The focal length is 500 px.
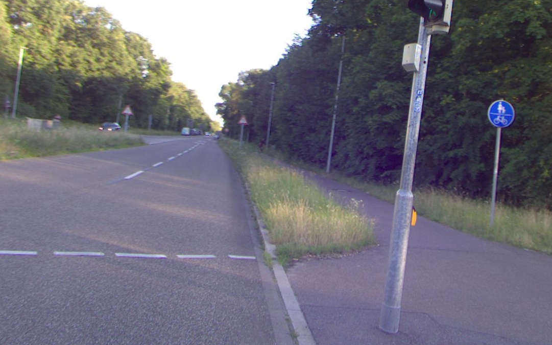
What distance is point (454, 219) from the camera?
12.3 meters

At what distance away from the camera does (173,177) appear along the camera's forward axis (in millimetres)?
17320

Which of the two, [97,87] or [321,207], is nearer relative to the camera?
[321,207]

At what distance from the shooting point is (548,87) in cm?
1721

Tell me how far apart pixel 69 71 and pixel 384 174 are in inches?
2488

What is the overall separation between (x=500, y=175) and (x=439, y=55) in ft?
23.1

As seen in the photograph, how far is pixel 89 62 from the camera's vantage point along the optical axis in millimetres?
79770

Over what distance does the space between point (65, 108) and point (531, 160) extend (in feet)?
228

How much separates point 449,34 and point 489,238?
7.46 metres

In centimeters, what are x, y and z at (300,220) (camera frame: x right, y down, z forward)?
(41, 74, 830)

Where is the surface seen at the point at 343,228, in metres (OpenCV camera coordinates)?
(1.12, 0.87, 8.24)

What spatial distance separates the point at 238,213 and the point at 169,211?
1.58 meters

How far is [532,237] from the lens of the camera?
10399mm

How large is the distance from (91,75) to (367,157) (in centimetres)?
6565

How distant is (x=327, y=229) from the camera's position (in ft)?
25.8

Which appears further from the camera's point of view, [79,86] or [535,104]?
[79,86]

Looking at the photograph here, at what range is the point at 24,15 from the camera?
63.9 m

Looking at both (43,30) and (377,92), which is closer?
(377,92)

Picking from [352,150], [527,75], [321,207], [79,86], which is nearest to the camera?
[321,207]

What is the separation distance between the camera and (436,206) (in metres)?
13.2

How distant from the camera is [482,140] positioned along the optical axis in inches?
709

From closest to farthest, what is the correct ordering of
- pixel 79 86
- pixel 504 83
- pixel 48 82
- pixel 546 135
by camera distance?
pixel 546 135 → pixel 504 83 → pixel 48 82 → pixel 79 86

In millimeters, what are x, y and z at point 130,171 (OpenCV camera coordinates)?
(-4704, -29, 16656)
